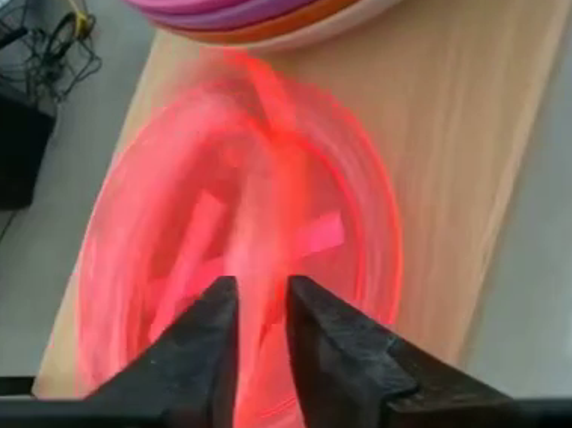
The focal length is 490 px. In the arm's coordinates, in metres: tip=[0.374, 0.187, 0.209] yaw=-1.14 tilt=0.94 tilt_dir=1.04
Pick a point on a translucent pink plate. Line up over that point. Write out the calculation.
Translucent pink plate: at (362, 282)
Where the gripper would land: (484, 360)
Offset right in the image: about -0.002 m
Offset up in the image: about 0.014 m
Image right, in the arm's axes = (cos(yaw), sin(yaw)) = (cos(-1.14), sin(-1.14)) = (0.418, -0.909)
Image up, in the arm's axes = (-sin(yaw), cos(yaw)) = (0.909, 0.418)
Move = offset right * image right + offset up * image up = -0.002 * (0.418, -0.909) + 0.014 * (0.909, 0.418) = (0.012, 0.008) m
Target = tip + move = (0.374, 0.187) + (0.012, 0.008) = (0.386, 0.195) m
Length of the move = sqrt(0.012^2 + 0.008^2) = 0.014 m
Already lined up (within 0.02 m)? 0.014 < 0.02, so yes
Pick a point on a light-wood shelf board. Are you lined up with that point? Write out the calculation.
Light-wood shelf board: at (480, 136)
Where the gripper would land: (484, 360)
Offset right in the image: about 0.040 m
Offset up in the image: about 0.054 m
Image right, in the arm's axes = (cos(yaw), sin(yaw)) = (cos(-1.14), sin(-1.14)) = (0.418, -0.909)
Image up, in the arm's axes = (-sin(yaw), cos(yaw)) = (0.909, 0.418)
Move = offset right * image right + offset up * image up = 0.040 * (0.418, -0.909) + 0.054 * (0.909, 0.418) = (0.066, -0.014) m
Target = tip + move = (0.374, 0.187) + (0.066, -0.014) = (0.440, 0.173) m
Length of the move = sqrt(0.066^2 + (-0.014)^2) = 0.067 m
Lined up (within 0.02 m)? 0.067 >= 0.02, so no
